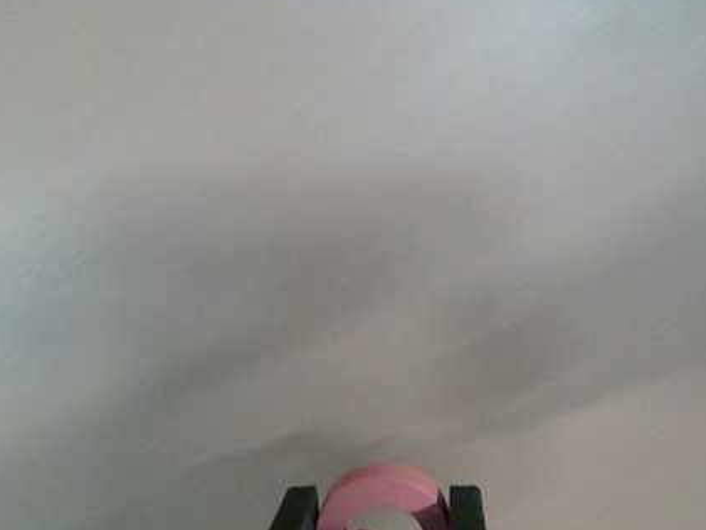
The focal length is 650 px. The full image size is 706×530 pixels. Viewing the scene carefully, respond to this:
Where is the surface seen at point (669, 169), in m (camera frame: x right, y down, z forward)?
(0.100, -0.030, 0.197)

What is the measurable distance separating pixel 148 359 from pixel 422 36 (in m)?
0.134

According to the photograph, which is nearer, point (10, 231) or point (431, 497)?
point (431, 497)

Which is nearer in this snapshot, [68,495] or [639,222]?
[639,222]

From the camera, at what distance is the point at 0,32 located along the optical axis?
0.203m

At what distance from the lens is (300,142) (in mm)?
203

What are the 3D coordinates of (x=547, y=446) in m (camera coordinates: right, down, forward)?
(0.067, 0.062, 0.216)

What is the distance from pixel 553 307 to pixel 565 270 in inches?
0.50

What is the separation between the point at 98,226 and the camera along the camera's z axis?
21.2cm

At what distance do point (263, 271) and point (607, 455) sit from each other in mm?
132

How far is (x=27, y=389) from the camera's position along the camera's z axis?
8.78 inches

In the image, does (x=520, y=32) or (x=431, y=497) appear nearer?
(x=431, y=497)

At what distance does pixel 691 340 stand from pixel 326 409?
12.4 centimetres

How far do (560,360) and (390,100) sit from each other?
10.1 centimetres

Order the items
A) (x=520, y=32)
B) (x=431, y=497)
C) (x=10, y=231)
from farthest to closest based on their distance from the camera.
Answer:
(x=10, y=231) → (x=520, y=32) → (x=431, y=497)

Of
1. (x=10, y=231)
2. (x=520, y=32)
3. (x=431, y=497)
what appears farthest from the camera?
(x=10, y=231)

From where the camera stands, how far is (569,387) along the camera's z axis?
0.694ft

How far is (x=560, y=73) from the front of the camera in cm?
19.4

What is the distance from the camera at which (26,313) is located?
8.60 inches

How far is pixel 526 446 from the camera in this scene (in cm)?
21.6

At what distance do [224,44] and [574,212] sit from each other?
11.8 cm

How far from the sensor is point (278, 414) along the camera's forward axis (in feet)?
0.719

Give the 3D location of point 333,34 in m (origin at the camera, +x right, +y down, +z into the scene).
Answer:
(-0.005, -0.068, 0.196)
